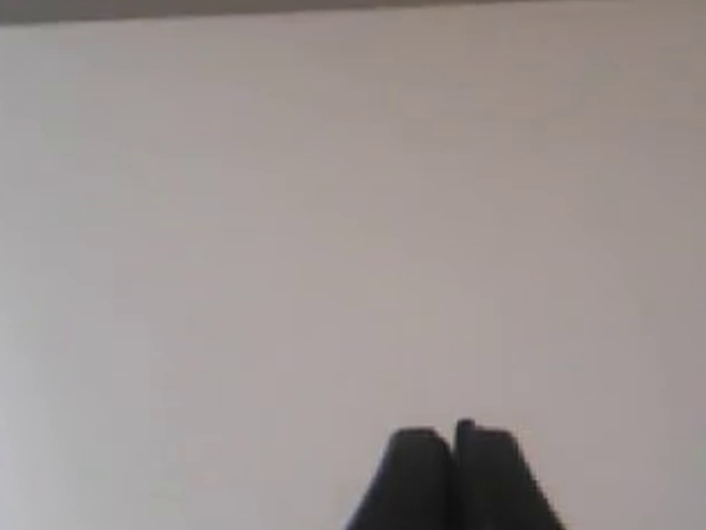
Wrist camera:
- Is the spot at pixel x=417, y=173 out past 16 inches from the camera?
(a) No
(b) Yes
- b
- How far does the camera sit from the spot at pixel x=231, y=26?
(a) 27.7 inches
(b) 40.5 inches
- a
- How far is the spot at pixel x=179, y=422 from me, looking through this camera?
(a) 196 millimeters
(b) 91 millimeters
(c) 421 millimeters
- c
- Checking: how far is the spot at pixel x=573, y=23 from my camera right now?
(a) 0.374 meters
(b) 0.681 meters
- b
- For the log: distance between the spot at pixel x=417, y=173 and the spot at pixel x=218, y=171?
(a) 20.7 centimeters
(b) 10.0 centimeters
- b
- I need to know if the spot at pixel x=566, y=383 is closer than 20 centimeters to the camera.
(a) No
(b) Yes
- a
